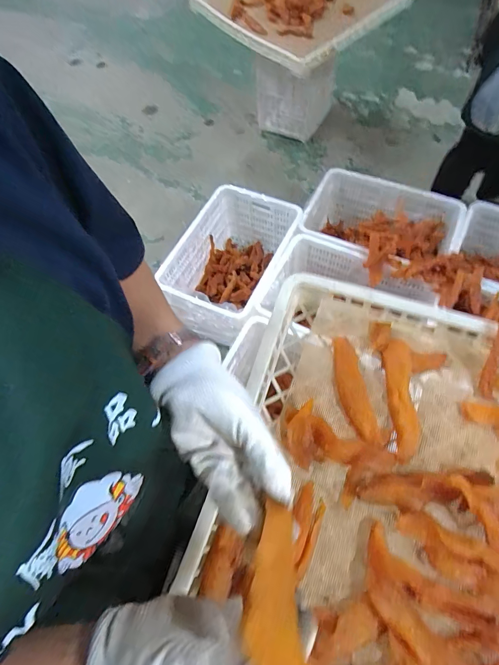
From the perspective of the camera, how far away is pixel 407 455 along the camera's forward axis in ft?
1.36

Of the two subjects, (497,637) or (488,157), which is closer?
(497,637)

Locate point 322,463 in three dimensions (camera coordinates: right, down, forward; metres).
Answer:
(0.086, 0.154, 0.432)

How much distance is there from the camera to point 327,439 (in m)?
0.43

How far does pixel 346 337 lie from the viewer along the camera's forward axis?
47.5 cm

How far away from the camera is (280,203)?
1362mm

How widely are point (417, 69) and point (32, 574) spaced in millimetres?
2777

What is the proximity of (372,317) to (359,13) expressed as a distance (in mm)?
1584

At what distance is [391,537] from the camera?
398 millimetres

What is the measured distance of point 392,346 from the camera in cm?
44.8

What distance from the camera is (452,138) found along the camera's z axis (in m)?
1.82

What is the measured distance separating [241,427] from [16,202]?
0.21 m

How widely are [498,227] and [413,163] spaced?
0.50 m

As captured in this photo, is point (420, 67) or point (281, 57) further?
point (420, 67)

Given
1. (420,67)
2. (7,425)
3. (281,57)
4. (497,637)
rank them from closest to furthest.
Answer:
(7,425), (497,637), (281,57), (420,67)

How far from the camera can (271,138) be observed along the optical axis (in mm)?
1952

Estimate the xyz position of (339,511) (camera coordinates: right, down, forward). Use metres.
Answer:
(0.101, 0.202, 0.414)

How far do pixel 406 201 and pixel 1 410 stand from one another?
1.52m

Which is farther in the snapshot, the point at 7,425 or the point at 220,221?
the point at 220,221

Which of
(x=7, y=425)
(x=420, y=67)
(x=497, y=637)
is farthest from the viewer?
(x=420, y=67)

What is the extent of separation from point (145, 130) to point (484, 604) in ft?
7.66

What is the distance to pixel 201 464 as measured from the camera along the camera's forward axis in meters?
0.30

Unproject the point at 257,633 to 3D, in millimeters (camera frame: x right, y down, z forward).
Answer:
(5, 182, 222)
